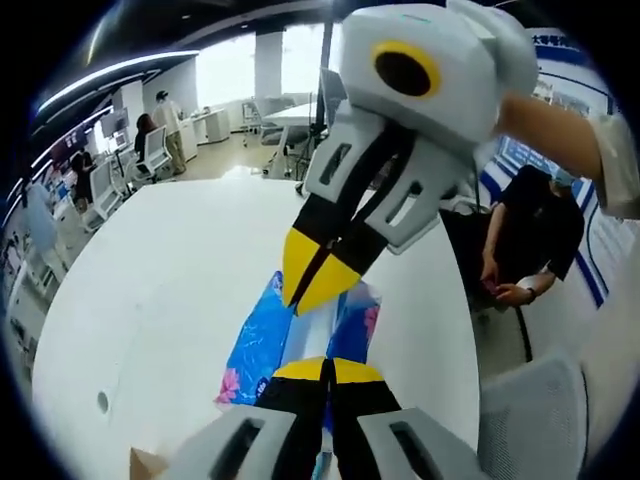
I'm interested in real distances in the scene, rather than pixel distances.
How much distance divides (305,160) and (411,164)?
2.298 meters

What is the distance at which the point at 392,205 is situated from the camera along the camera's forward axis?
98 millimetres

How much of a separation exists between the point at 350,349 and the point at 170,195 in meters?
0.748

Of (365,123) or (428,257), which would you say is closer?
(365,123)

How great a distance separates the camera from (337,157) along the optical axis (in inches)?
4.12

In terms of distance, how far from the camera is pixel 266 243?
1.305 feet

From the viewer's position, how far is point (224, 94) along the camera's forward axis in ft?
9.374

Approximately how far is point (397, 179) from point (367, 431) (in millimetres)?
104

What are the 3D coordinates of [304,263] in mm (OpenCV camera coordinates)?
(-14, 2, 113)

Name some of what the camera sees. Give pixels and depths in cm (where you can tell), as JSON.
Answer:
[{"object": "box", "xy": [143, 465]}, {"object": "white table", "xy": [150, 290], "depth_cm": 29.7}, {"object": "seated person", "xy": [530, 230]}, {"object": "grey chair", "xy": [530, 420]}]

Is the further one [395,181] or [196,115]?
[196,115]

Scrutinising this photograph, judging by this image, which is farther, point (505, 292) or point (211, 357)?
point (505, 292)

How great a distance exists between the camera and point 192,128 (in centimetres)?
241.9

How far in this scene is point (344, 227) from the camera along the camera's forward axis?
0.355 feet

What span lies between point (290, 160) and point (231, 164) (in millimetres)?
984

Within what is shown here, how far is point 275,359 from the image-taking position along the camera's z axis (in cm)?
11.6

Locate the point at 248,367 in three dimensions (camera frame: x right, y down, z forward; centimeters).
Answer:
(-5.2, 6.9, 11.6)

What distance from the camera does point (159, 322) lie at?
259 mm
